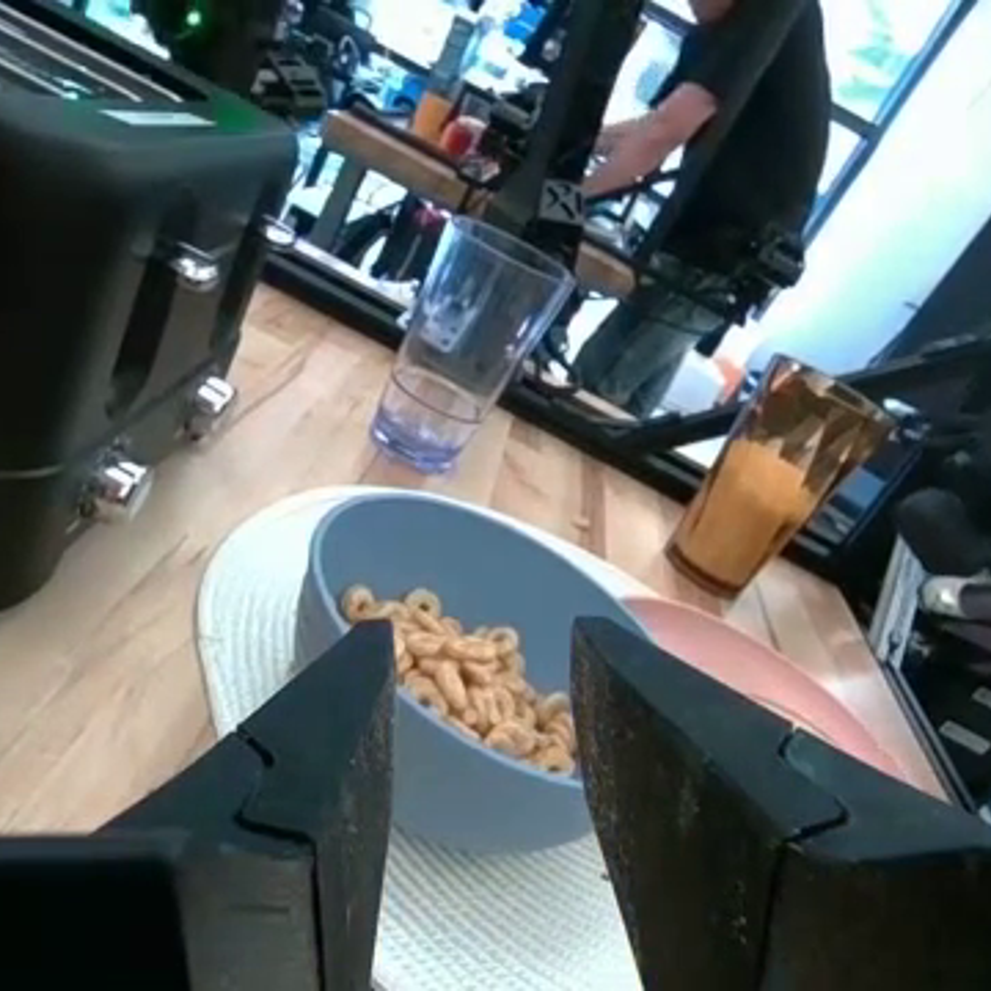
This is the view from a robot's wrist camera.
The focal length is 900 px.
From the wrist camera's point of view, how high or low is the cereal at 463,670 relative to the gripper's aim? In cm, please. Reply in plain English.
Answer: Jog 11.4 centimetres down.
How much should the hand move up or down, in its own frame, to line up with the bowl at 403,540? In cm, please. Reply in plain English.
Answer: It's 8.5 centimetres down.
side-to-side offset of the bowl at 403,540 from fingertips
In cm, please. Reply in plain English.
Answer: Maybe 1.0 centimetres to the left.
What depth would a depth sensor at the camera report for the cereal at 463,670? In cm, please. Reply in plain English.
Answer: Roughly 32.9 centimetres from the viewpoint.
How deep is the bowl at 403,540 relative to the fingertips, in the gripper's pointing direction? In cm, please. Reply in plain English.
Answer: 24.6 centimetres along the approach axis.
